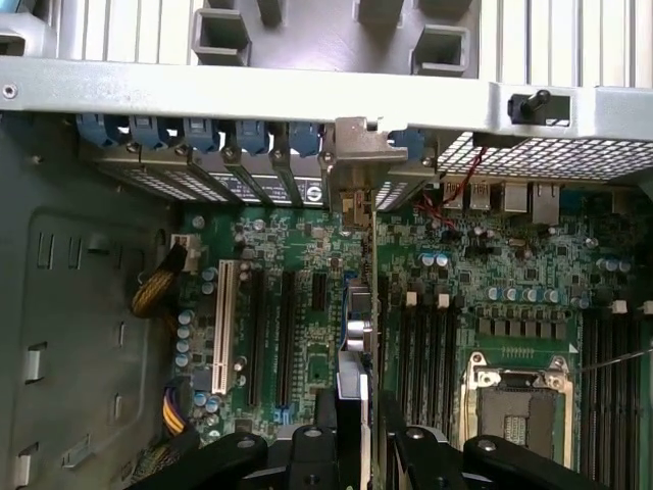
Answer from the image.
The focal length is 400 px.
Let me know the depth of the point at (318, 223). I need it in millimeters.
276mm
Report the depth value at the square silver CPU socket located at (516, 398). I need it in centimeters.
26.7cm
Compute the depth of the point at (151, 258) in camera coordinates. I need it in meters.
0.247m
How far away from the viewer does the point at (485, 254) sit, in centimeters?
27.3cm
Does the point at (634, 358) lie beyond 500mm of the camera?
no
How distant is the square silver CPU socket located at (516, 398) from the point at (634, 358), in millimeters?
84mm
